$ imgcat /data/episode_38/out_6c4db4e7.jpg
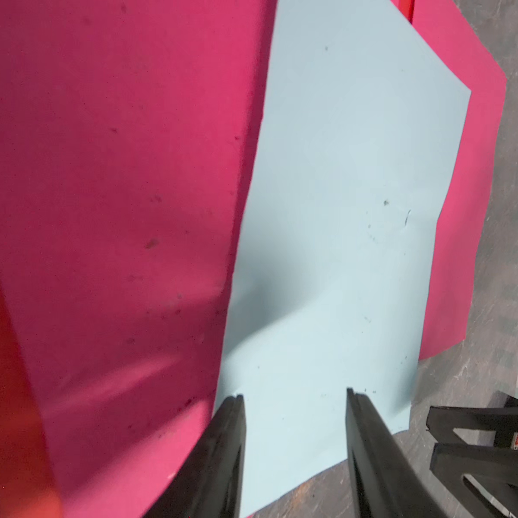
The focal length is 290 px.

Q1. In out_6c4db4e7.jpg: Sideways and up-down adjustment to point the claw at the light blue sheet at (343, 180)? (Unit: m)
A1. right by 0.023 / up by 0.057

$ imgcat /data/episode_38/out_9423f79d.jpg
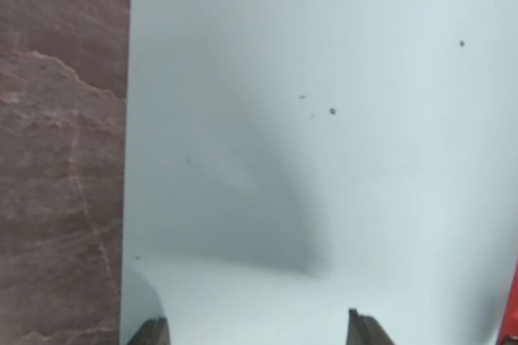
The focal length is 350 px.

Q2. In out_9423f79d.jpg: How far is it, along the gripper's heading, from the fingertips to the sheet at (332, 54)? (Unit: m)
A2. 0.044

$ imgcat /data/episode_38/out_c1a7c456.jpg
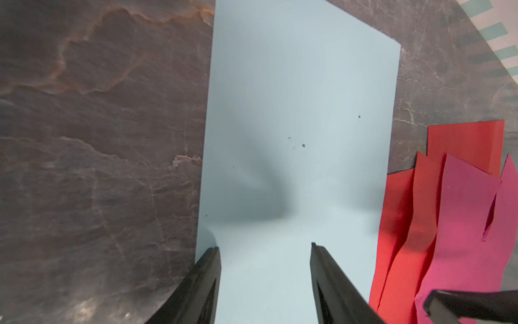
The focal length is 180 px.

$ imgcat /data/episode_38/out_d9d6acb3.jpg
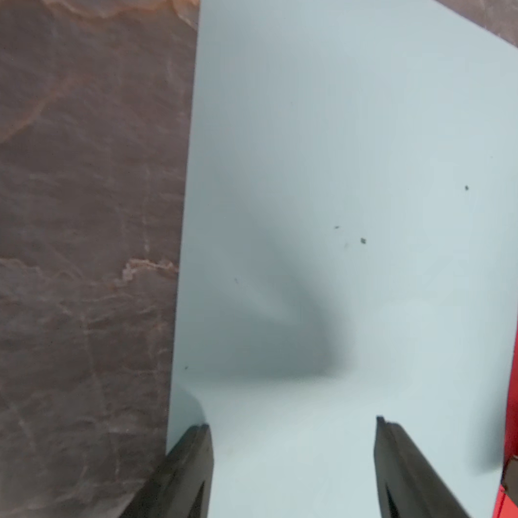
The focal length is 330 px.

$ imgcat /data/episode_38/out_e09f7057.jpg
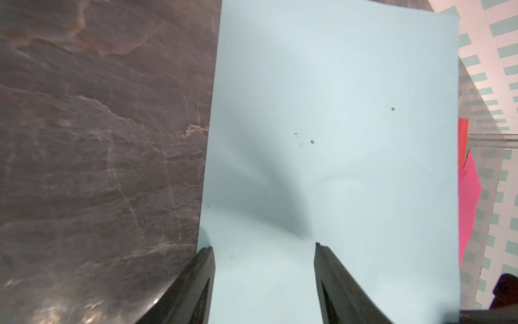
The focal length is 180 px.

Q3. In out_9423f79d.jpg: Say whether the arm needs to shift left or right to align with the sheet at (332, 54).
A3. right

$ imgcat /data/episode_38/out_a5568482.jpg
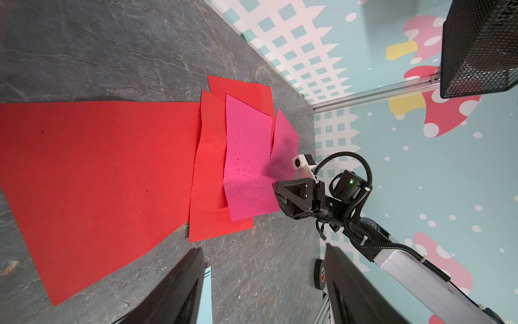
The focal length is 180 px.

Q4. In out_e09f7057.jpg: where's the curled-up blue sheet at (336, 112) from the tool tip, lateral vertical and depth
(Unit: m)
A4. right by 0.044 / up by 0.062 / forward by 0.042

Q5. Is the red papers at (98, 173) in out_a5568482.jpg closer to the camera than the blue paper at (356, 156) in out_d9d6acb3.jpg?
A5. no

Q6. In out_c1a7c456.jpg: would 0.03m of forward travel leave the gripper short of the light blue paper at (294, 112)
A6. yes

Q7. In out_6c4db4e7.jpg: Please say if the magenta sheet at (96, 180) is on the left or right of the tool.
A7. left

